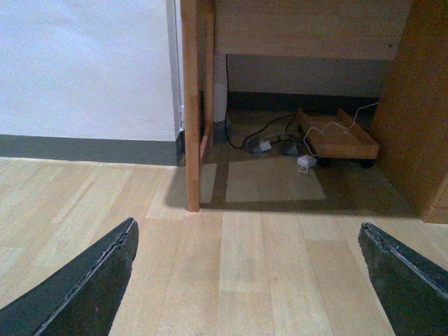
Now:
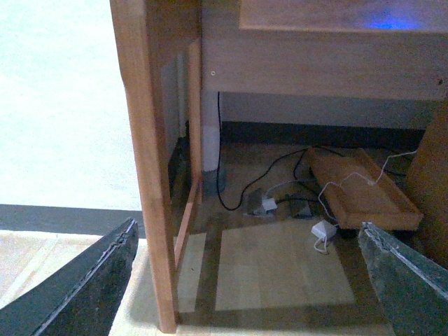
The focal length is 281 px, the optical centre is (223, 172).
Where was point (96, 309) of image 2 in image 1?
on the gripper
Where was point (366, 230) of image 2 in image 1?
on the gripper
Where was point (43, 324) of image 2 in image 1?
on the gripper
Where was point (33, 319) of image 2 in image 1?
on the gripper
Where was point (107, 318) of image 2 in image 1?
on the gripper
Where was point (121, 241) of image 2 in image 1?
on the gripper
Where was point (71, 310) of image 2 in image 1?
on the gripper
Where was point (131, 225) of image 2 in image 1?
on the gripper
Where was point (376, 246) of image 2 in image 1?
on the gripper
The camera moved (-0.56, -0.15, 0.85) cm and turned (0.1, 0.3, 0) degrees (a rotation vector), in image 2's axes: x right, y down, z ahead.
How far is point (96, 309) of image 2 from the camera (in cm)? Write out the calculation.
Match in image 1: it moves with the camera, so can't triangulate
Depth by eye ≈ 7.6 cm
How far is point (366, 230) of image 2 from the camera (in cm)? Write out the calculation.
Match in image 1: it moves with the camera, so can't triangulate
Depth by eye ≈ 9.9 cm
